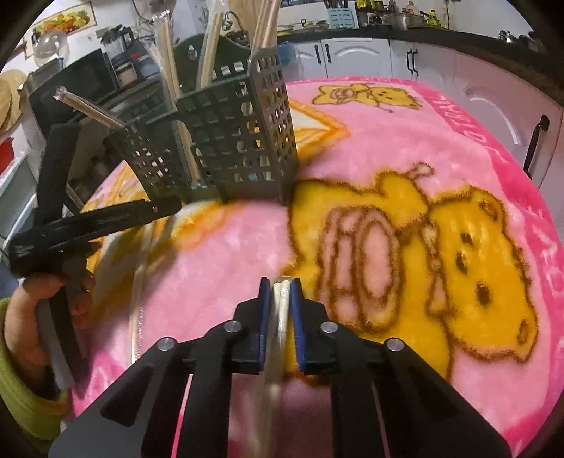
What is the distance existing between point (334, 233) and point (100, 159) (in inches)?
49.41

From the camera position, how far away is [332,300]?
0.389 ft

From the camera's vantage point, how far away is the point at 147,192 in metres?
0.220

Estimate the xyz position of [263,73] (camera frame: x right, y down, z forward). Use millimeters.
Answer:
(-11, -106, 117)

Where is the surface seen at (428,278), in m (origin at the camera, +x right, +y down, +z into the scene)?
(0.092, 0.029, 0.109)

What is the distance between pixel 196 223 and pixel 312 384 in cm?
16.3

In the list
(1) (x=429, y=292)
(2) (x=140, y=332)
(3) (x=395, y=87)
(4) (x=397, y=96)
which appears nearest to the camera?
(1) (x=429, y=292)

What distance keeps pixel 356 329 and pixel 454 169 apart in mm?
184

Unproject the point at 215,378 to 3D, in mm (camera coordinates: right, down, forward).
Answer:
(-19, 44, 52)

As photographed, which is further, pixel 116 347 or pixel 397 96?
pixel 397 96

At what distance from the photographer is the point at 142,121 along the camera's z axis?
14.1 centimetres

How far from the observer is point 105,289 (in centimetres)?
16.5

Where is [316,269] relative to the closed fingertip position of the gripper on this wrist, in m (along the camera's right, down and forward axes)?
(0.022, -0.012, 0.005)

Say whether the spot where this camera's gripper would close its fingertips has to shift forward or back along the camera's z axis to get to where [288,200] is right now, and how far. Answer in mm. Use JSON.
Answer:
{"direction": "forward", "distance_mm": 51}

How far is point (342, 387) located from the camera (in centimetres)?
4.8

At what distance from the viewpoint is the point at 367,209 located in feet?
0.510

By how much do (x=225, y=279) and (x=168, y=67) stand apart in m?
0.207

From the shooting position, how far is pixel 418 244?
0.125 meters

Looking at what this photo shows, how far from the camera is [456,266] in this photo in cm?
10.7

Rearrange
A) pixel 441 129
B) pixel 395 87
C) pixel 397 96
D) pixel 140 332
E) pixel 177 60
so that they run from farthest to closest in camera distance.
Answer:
pixel 395 87 > pixel 397 96 > pixel 441 129 > pixel 177 60 > pixel 140 332

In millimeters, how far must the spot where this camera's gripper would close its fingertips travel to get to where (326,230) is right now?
54

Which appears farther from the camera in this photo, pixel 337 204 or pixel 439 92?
pixel 439 92

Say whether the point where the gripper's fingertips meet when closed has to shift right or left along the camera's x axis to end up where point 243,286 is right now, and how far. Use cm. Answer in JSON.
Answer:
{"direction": "left", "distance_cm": 2.5}

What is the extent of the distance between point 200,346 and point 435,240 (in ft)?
0.501

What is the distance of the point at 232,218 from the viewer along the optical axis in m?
0.183

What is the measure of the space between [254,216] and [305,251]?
0.184 ft

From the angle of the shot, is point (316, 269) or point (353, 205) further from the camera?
point (353, 205)
